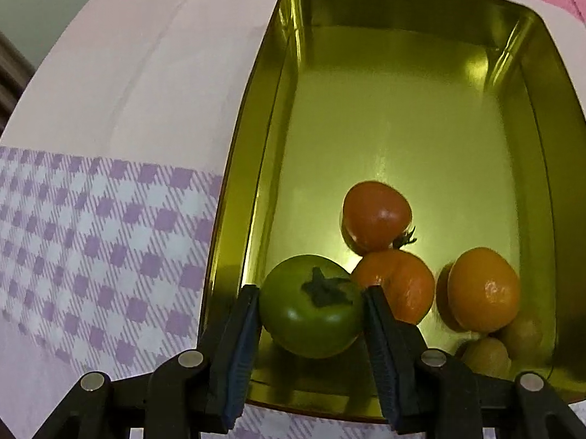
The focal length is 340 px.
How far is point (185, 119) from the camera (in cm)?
20.5
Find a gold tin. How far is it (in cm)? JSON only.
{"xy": [584, 187], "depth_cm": 13.4}
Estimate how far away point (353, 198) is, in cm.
15.3
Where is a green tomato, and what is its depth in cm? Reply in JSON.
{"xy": [310, 310], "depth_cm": 9.9}
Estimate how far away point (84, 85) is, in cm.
23.1
